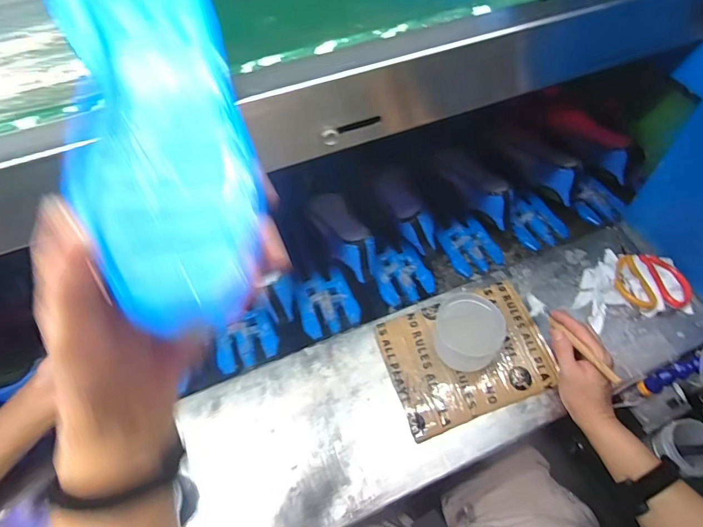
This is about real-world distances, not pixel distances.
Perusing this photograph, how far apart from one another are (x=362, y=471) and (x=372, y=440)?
1.55 inches

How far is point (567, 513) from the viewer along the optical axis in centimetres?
57.6

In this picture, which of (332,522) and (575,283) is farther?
(575,283)

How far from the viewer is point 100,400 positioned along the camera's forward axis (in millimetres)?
249

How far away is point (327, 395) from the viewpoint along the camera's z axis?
0.588 metres

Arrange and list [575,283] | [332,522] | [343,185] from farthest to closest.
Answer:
[343,185]
[575,283]
[332,522]

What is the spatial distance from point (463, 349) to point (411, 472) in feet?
0.559

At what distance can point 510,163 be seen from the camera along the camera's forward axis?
816mm

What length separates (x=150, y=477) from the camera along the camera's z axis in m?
0.277

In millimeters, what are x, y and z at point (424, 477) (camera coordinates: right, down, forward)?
(96, 275, 519)

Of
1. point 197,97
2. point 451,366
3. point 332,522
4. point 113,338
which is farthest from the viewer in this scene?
point 451,366

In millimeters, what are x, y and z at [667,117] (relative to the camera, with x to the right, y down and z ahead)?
(509, -236, 611)

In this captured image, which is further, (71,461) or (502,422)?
(502,422)

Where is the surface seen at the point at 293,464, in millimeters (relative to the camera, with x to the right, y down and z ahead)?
(-73, 261, 544)

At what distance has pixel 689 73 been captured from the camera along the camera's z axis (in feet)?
1.707

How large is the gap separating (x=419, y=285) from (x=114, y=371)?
0.540m

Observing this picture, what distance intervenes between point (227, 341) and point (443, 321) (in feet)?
1.173

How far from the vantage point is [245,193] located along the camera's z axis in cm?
25.0

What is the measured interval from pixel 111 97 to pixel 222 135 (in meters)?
0.055

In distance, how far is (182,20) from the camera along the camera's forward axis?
255mm

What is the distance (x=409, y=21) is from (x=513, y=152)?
1.635 feet

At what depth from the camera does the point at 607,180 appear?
31.97 inches

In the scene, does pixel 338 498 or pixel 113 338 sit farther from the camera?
pixel 338 498
